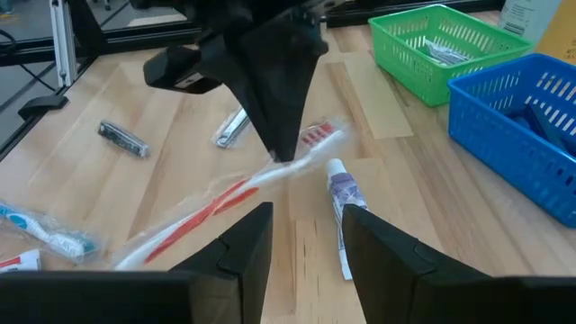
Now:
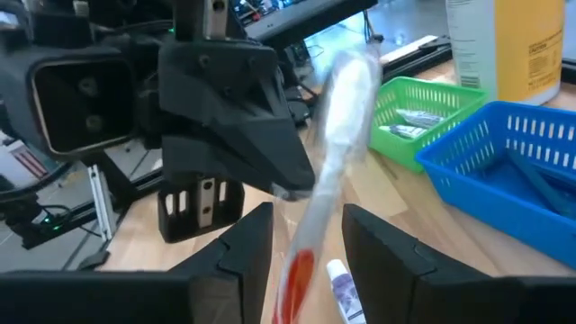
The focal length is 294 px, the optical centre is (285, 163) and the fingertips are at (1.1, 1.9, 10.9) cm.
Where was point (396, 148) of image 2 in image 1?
[420, 73]
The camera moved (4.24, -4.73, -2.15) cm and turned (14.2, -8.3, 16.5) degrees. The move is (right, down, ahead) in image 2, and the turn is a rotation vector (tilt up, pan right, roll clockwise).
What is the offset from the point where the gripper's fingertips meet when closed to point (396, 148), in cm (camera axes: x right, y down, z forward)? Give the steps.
Same point in image 1: (420, 73)
Lens distortion: small
Corrected for the turn = (420, 73) rotated by (-14.2, 8.3, -16.5) degrees = (443, 103)
Shift in x = 443 − 396 = 47 px
Pixels from centre = 443 − 285 = 158 px
Depth = (focal length × move right − pixels from centre × move ahead) / shift = (294 × 4.24 − 158 × (-2.15)) / 47 = (1246.56 − (-339.7)) / 47 = 1586.26 / 47 = 33.8 cm
Right of the camera = (x − centre x) × depth / focal length = (396 − 285) × 33.8 / 294 = 12.8 cm
Down from the camera = (y − centre y) × depth / focal length = (148 − 163) × 33.8 / 294 = -1.7 cm
Offset = (right, down, depth) − fingertips = (12.8, -1.7, 33.8) − (1.1, 1.9, 10.9) = (11.7, -3.6, 22.9) cm
Would closing now pinch that exact spot? no
